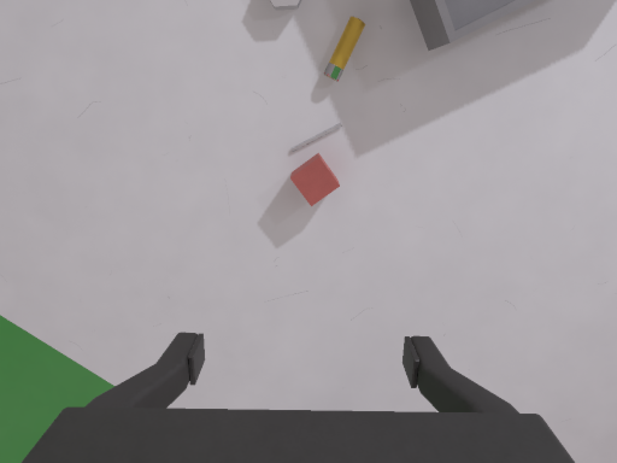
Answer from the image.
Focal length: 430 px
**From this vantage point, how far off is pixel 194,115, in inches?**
15.2 inches

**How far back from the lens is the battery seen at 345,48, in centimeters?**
35.7 centimeters

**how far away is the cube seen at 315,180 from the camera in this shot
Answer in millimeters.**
373 millimeters

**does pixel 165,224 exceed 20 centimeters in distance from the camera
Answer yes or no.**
yes

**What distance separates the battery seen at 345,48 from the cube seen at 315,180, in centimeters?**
11.1 centimeters

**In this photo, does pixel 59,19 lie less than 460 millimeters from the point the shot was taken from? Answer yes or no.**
yes

